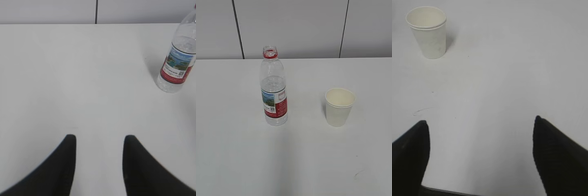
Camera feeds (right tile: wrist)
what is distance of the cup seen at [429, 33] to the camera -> 36.9 cm
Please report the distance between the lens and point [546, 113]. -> 38.3 cm
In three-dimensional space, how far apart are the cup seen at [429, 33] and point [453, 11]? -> 21.6 cm
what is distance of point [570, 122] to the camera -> 37.6 cm
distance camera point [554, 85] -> 42.2 cm
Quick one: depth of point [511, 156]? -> 33.5 cm
